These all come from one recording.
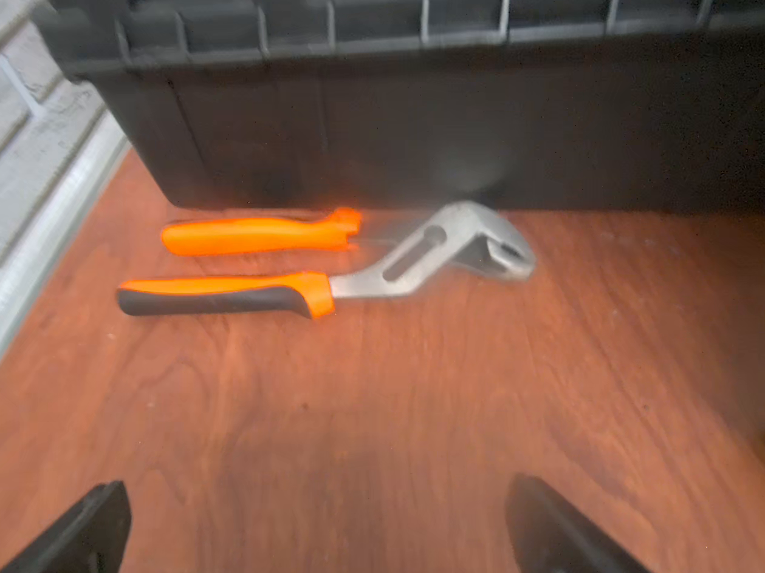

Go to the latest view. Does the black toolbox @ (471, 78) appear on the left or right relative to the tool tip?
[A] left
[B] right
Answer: B
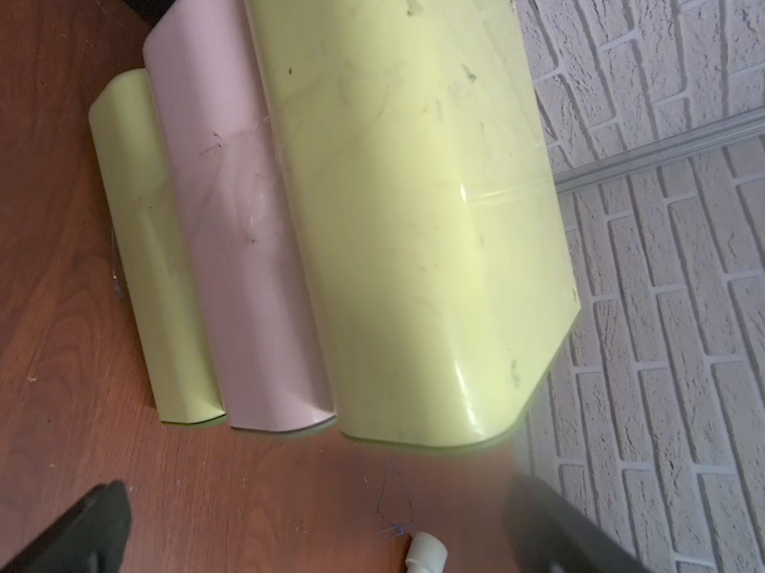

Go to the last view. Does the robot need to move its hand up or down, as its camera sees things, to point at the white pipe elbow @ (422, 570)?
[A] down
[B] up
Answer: A
